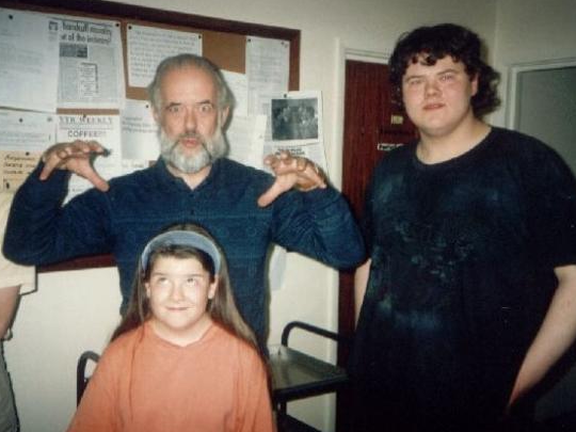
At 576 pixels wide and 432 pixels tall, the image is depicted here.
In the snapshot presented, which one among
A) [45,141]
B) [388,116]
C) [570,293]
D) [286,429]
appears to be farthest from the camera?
[388,116]

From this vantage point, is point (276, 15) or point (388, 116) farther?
point (388, 116)

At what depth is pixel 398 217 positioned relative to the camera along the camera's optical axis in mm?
1378

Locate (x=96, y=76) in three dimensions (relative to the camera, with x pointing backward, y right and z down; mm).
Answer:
(-1834, -703, -513)

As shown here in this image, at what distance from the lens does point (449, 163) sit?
4.33 ft

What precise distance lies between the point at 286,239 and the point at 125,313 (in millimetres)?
429

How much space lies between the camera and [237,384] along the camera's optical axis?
3.56 feet

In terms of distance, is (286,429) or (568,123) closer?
(286,429)

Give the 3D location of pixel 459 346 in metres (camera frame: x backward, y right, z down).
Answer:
(-1.29, 0.43, 0.32)

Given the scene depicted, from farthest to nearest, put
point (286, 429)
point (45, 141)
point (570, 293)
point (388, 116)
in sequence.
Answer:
point (388, 116) → point (286, 429) → point (45, 141) → point (570, 293)

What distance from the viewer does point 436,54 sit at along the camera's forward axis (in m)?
1.36

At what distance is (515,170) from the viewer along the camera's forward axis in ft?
4.14

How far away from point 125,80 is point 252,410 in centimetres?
134

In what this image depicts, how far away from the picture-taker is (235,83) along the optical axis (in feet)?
7.12

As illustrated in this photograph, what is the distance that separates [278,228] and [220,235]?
0.17 meters

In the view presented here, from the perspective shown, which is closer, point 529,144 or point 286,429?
point 529,144

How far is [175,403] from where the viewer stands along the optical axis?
3.42ft

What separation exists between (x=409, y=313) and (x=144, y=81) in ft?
4.26

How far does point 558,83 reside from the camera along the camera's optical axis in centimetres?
294

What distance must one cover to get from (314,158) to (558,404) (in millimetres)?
2016

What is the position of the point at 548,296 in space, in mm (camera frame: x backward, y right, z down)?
(-1317, 656, 201)

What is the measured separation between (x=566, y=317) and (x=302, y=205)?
0.69 m

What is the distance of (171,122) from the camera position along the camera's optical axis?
1.21m
